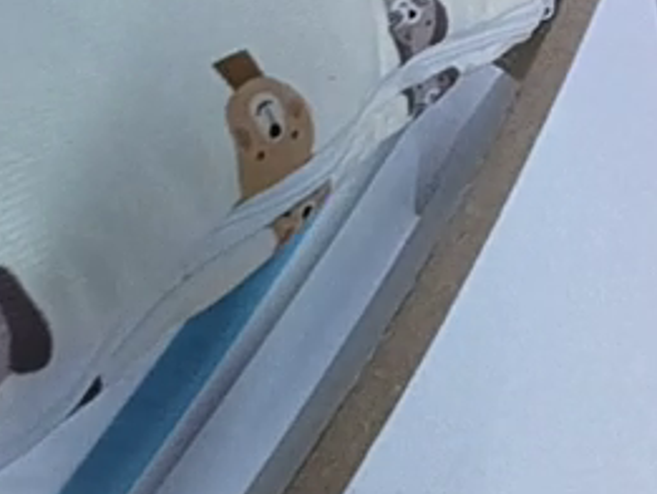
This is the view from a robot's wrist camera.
1. Camera-to-spot at [366, 444] range? (in millimeters) A rough figure will do.
It's roughly 211 mm from the lens.
2. Looking at this photo, what's the depth of the spot at [471, 384]? (in millimeters) A rough figure will do.
Approximately 393 mm.
3. Does the spot at [446, 402] or the spot at [6, 172] sit farther from the camera?
The spot at [446, 402] is farther.
4. Is the spot at [101, 301] at less than 200 mm from the camera? Answer yes or no.
Yes.
5. Given 200 mm, is the spot at [517, 351] nearer the camera than that? Answer yes or no.
No.
6. What is the distance between the camera and the spot at [522, 112]? (in millimeters) A rough figure will do.
Roughly 271 mm.
